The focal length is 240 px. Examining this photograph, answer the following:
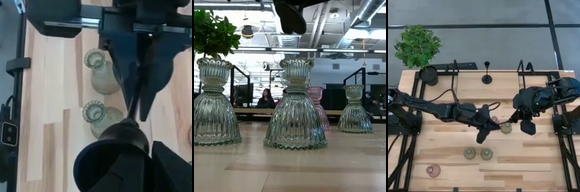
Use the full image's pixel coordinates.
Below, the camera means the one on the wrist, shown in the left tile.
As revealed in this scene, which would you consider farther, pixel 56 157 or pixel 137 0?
pixel 56 157

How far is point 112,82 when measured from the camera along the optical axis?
47.9cm

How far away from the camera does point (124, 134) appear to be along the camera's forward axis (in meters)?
0.10

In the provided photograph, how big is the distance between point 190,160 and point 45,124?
296 millimetres

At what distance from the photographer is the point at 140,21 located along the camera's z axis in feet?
0.57

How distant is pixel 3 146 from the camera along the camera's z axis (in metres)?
0.49

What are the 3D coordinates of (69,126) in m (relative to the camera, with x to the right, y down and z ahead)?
(-0.053, 0.062, 0.498)

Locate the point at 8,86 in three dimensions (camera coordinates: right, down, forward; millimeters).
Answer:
(-560, -60, 1647)

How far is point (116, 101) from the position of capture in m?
0.48

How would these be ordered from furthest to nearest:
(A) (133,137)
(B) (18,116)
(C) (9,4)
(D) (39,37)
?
(C) (9,4) → (D) (39,37) → (B) (18,116) → (A) (133,137)

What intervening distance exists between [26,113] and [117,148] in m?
0.47

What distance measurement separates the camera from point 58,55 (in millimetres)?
565

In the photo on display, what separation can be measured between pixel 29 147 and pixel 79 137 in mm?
108

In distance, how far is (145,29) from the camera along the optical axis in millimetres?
180

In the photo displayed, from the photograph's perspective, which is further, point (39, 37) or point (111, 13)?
point (39, 37)

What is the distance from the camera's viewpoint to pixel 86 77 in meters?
0.53

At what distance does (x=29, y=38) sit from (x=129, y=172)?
0.58m
